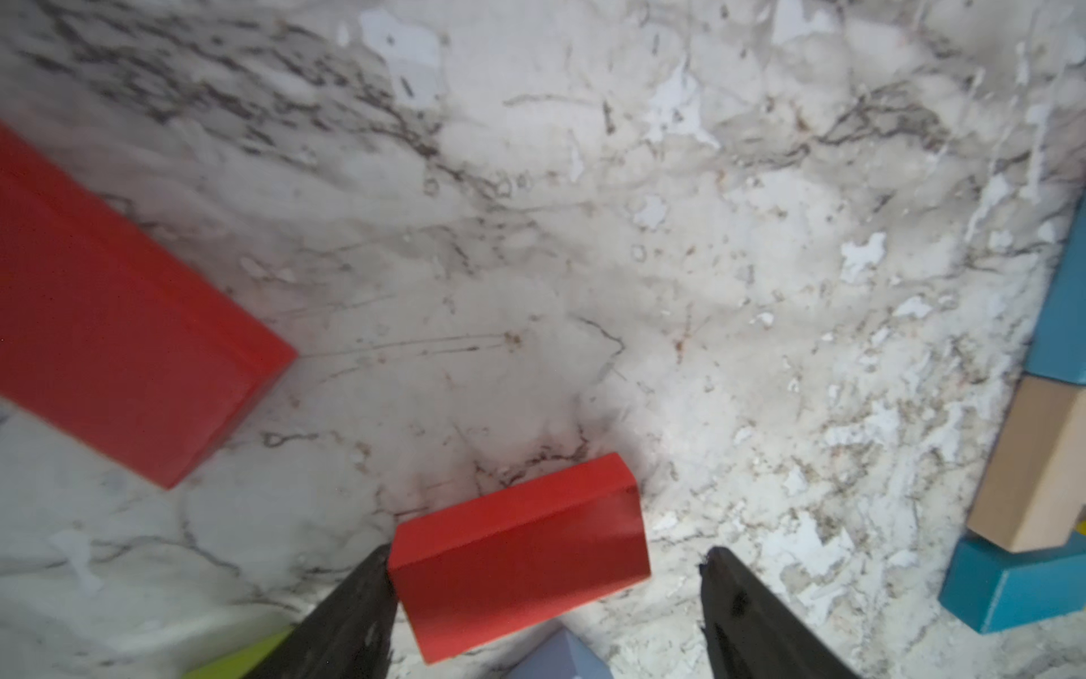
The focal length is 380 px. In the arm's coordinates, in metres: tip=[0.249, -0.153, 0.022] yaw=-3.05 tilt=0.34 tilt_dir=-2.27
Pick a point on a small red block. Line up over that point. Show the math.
Small red block: at (516, 553)
Spot straight below the gripper: (548, 561)
Gap right in the image ≈ -0.008 m
Gap up in the image ≈ 0.007 m
Image right, in the arm's axes = (cos(yaw), sin(yaw)) = (cos(-3.05), sin(-3.05)) = (-0.996, -0.091)
Image up, in the arm's axes = (-sin(yaw), cos(yaw)) = (0.091, -0.996)
Move = gap right * image right + gap up * image up = -0.008 * (-0.996, -0.091) + 0.007 * (0.091, -0.996) = (0.009, -0.006) m
Goal = tip + move = (0.249, -0.153) + (0.009, -0.006) = (0.258, -0.159) m
Distance to move = sqrt(0.009^2 + (-0.006)^2) = 0.011 m
Lined up before moving (within 0.02 m)? 0.011 < 0.02, so yes
